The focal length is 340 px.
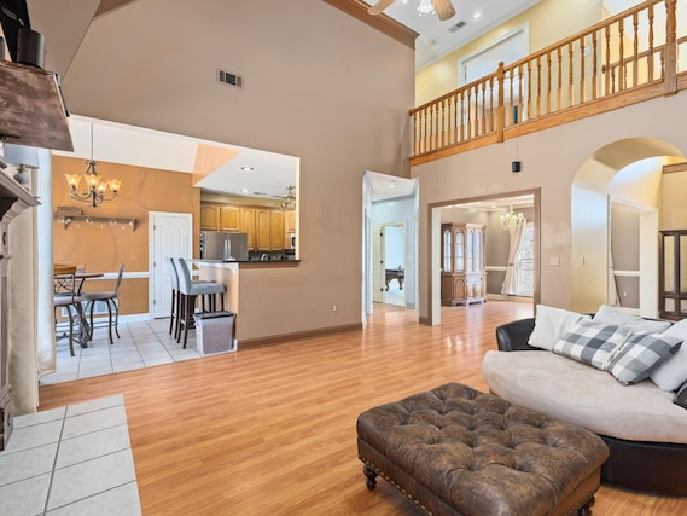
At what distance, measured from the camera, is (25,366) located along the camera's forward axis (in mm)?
2632

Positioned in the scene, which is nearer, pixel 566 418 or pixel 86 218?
pixel 566 418

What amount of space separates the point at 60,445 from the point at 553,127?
5.85 m

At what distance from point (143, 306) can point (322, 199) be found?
414 cm

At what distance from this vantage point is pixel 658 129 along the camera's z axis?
3.62 metres

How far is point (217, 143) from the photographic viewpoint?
4.30 m

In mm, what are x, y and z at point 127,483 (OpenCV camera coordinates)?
(-1151, 1203, 1836)

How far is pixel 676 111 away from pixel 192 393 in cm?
550

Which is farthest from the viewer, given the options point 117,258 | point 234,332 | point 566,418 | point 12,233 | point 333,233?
point 117,258

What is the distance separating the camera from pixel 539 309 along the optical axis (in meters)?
2.91

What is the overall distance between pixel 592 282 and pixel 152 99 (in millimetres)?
5848

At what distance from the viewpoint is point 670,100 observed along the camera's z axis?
3.55 meters

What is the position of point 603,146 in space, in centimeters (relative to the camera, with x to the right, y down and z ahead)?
(306, -131, 403)

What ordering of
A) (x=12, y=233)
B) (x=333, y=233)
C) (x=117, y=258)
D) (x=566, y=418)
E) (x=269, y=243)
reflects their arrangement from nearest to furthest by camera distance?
(x=566, y=418)
(x=12, y=233)
(x=333, y=233)
(x=117, y=258)
(x=269, y=243)

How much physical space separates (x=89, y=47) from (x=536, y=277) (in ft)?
19.1

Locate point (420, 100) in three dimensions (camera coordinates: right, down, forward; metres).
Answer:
(1.92, -3.89, 8.51)

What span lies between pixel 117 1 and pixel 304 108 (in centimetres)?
235

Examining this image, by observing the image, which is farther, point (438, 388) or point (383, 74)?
point (383, 74)

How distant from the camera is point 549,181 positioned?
4486 millimetres

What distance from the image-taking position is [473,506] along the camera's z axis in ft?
3.88

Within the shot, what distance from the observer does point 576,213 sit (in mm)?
4316

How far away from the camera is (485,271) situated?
31.6 ft

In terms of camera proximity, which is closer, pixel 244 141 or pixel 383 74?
pixel 244 141
